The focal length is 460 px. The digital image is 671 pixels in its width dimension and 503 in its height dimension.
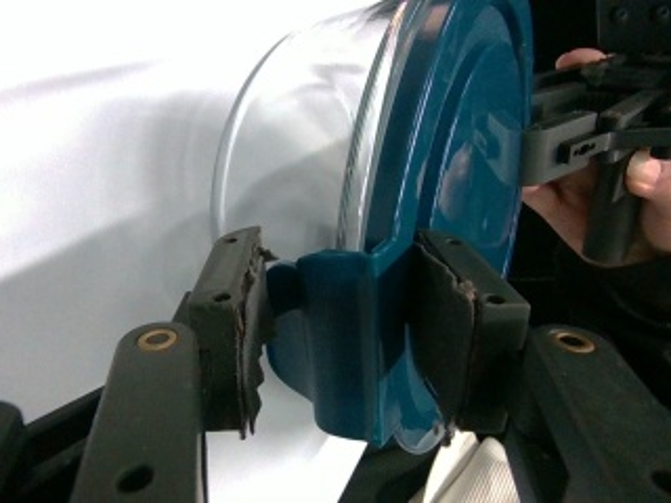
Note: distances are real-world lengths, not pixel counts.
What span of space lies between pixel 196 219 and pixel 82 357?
68mm

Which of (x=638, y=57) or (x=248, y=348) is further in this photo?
(x=638, y=57)

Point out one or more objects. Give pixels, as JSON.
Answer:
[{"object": "clear glass wall", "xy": [302, 158]}]

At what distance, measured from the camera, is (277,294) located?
106 millimetres

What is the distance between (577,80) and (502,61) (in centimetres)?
12.5

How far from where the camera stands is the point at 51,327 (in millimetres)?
126

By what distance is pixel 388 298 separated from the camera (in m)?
0.097

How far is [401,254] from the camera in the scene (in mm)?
99

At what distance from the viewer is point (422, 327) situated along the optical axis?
0.098m

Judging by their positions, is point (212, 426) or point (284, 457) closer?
point (212, 426)

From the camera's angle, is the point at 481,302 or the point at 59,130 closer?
the point at 481,302

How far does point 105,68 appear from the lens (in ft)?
0.555

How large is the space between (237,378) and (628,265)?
0.313 metres

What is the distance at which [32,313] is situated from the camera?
123 millimetres

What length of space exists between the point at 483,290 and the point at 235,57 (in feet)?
0.654

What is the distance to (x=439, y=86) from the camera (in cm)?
10.3

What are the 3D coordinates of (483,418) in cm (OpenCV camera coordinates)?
(2.5, 2.9, 8.0)

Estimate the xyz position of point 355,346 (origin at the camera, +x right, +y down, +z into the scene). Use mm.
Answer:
(4, 20, 97)
